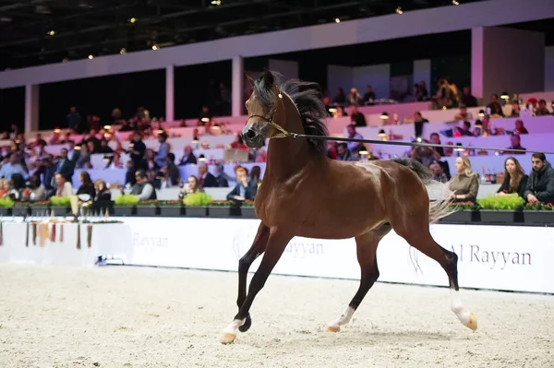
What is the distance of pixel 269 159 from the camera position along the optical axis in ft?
24.9

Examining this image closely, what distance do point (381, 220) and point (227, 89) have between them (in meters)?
21.4

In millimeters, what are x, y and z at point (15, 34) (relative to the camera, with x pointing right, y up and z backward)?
(-9433, 5390, -29922)

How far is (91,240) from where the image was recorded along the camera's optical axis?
15.1 m

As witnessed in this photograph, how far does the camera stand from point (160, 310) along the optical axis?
9242 millimetres

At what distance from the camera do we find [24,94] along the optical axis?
34.8 metres

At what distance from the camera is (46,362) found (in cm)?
614

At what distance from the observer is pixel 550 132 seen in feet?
49.8

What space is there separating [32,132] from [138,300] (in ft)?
78.0

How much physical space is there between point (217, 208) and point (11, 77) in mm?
22327

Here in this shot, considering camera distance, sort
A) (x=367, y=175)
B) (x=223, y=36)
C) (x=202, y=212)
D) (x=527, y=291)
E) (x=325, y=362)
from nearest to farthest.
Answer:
(x=325, y=362) → (x=367, y=175) → (x=527, y=291) → (x=202, y=212) → (x=223, y=36)

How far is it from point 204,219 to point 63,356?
25.3 feet

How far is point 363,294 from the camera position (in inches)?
328

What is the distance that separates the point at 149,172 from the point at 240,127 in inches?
143

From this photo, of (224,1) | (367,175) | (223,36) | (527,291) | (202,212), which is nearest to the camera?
(367,175)

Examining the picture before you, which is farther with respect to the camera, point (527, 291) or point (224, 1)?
point (224, 1)

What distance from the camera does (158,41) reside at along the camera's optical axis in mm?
31562

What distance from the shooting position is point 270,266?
7.25 meters

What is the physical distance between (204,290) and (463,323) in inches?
173

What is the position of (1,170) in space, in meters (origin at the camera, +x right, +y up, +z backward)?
(-7.63, 0.38, -22.98)

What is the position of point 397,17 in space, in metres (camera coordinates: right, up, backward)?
(3.16, 4.38, -21.78)

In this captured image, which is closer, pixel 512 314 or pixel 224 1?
pixel 512 314
